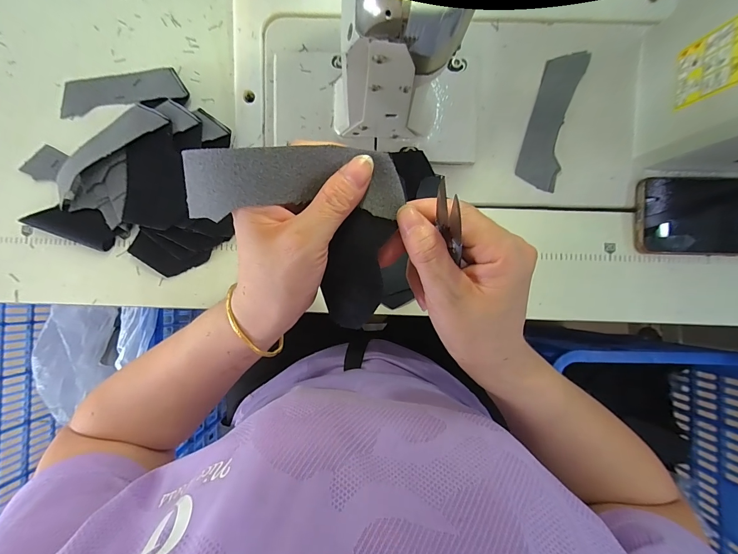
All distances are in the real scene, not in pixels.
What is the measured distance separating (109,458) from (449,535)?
0.235 m

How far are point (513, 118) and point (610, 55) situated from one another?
0.105 metres

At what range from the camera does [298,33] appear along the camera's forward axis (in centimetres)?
32.9

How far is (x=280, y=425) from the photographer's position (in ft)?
0.613

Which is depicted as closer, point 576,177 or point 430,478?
point 430,478

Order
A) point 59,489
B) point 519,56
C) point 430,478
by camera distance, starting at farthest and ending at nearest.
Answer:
point 519,56 > point 59,489 > point 430,478

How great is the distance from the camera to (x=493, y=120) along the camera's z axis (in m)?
0.335

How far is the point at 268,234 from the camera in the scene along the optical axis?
18.3cm

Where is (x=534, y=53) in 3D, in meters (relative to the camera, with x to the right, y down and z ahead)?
(0.163, -0.220, 0.329)

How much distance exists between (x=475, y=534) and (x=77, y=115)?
494mm

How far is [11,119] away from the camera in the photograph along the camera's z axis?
341 mm

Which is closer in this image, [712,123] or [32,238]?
[712,123]

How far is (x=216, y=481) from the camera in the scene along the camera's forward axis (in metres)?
0.163

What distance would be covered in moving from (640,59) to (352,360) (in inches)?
16.71

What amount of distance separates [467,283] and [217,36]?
374 mm

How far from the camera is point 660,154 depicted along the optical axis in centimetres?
31.3

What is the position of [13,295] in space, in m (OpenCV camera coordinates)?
(-0.358, 0.019, 0.327)

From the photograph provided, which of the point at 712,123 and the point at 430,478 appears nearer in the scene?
the point at 430,478

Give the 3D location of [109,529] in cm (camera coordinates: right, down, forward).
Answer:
(-13.2, 12.9, 16.5)

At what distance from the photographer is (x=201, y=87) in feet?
1.137

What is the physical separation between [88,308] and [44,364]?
116mm

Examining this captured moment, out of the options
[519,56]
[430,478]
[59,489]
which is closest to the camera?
[430,478]

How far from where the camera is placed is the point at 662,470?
0.267 meters
